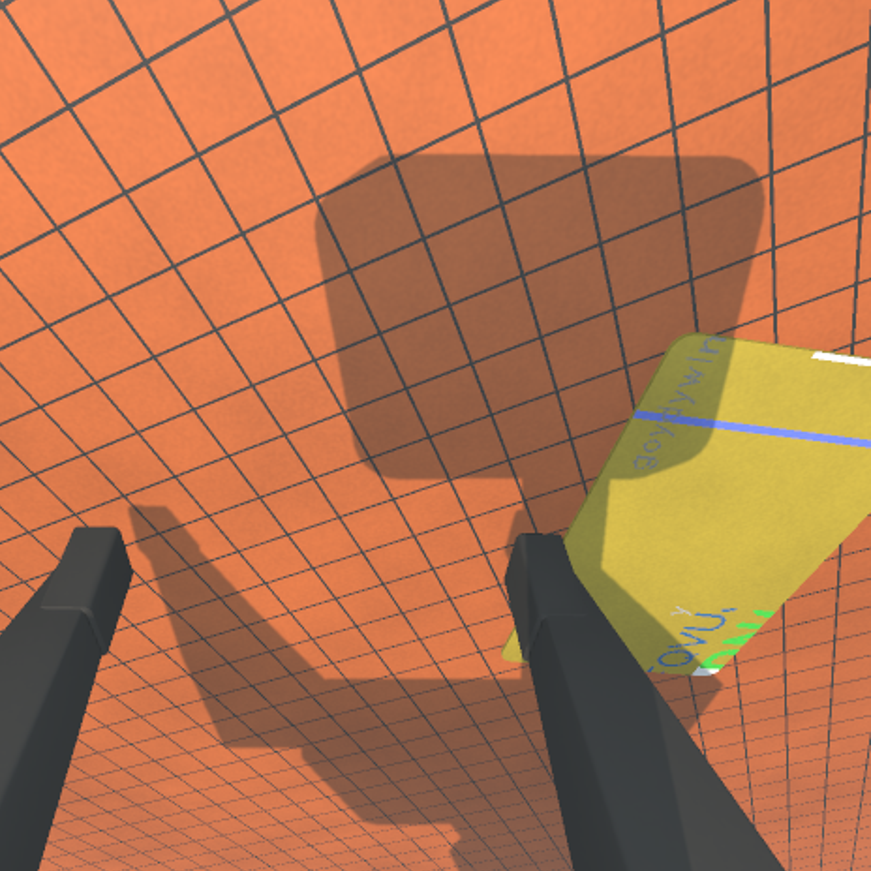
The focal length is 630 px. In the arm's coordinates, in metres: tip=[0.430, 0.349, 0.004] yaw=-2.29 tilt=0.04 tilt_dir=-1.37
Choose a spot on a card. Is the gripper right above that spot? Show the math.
Card: at (721, 496)
Where the gripper would land: (320, 498)
Gap right in the image ≈ 0.072 m
Gap up in the image ≈ 0.001 m
Image right, in the arm's axes = (cos(yaw), sin(yaw)) = (cos(-2.29), sin(-2.29)) = (-0.659, -0.752)
Image up, in the arm's axes = (-sin(yaw), cos(yaw)) = (0.752, -0.659)
Move = gap right × image right + gap up × image up = 0.072 × (-0.659, -0.752) + 0.001 × (0.752, -0.659) = (-0.047, -0.055) m
Target = tip + move = (0.430, 0.349) + (-0.047, -0.055) = (0.383, 0.294) m
Distance to move = √((-0.047)² + (-0.055)²) = 0.072 m
Lined up (within 0.02 m)? 0.072 ≥ 0.02, so no
